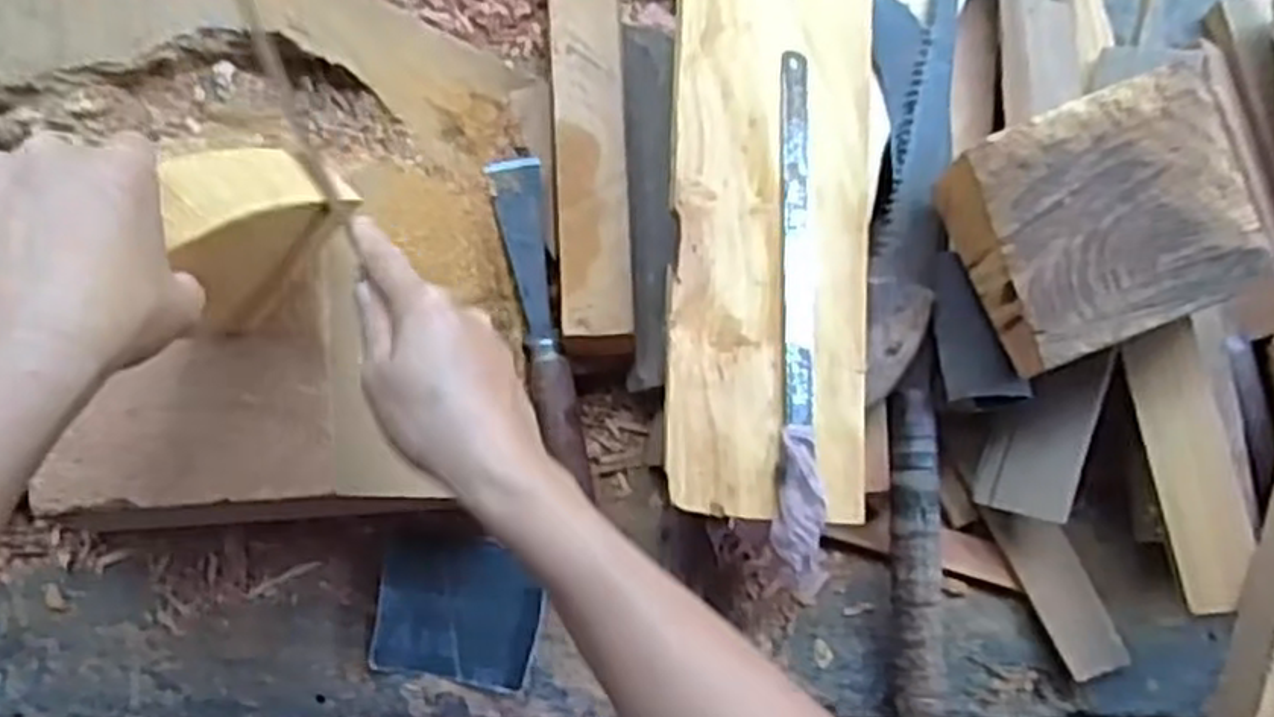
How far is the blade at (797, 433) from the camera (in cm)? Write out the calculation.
Opposite edges: (807, 64), (797, 597)
True size: about 32.8 cm
Apparent size = sqrt((807 - 797)^2 + (597 - 64)^2) = 533 px
Focal length: about 1010 px
Distance = focal length * true size / apparent size = 1010 * 32.8 / 533 = 62.2 cm
